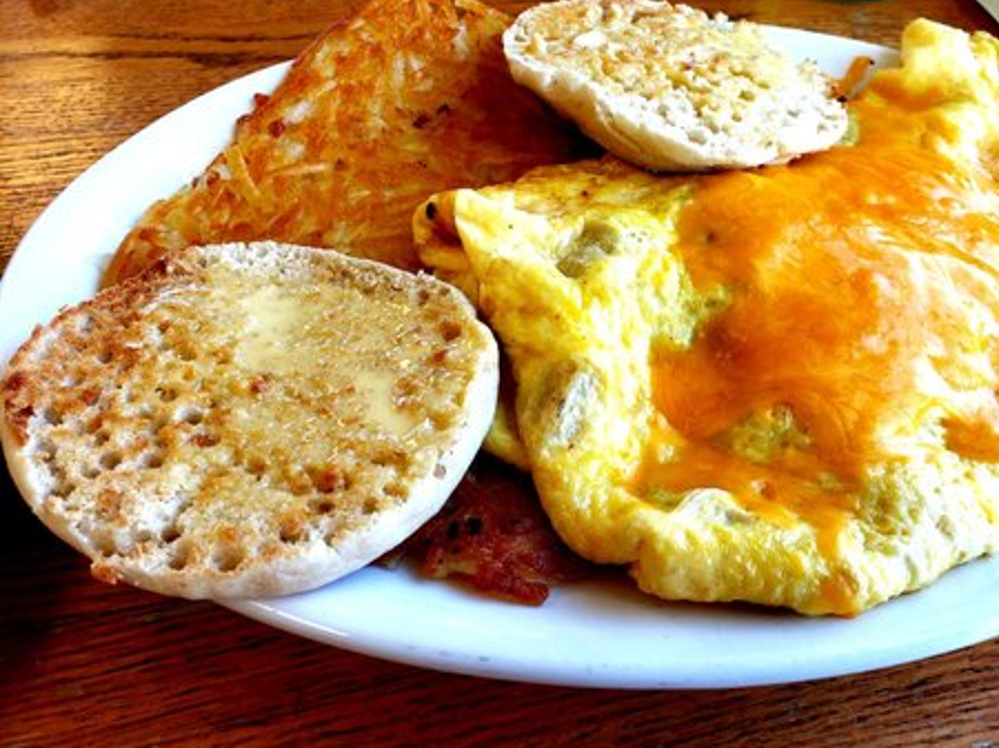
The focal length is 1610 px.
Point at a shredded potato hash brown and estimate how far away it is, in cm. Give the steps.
Pixel: (362, 136)
Edge pixels: (109, 265), (505, 65)
Span in pixels = √((505 - 109)² + (265 - 65)²) = 444 px
Real span ≈ 11.5 cm
Depth = focal length · real span / span in pixels = 1610 · 11.5 / 444 = 41.7 cm
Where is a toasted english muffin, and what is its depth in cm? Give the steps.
Pixel: (671, 83)
Edge pixels: (502, 38), (844, 132)
Span in pixels = √((844 - 502)² + (132 - 38)²) = 355 px
Real span ≈ 8.9 cm
Depth = focal length · real span / span in pixels = 1610 · 8.9 / 355 = 40.4 cm
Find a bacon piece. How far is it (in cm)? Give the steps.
Pixel: (496, 538)
Edge pixels: (436, 516), (587, 573)
Span in pixels = √((587 - 436)² + (573 - 516)²) = 161 px
Real span ≈ 3.3 cm
Depth = focal length · real span / span in pixels = 1610 · 3.3 / 161 = 33.0 cm
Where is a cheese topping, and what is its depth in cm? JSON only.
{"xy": [878, 322], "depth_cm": 34.9}
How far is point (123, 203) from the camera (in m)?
0.40
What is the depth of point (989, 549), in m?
0.34
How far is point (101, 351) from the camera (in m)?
0.34
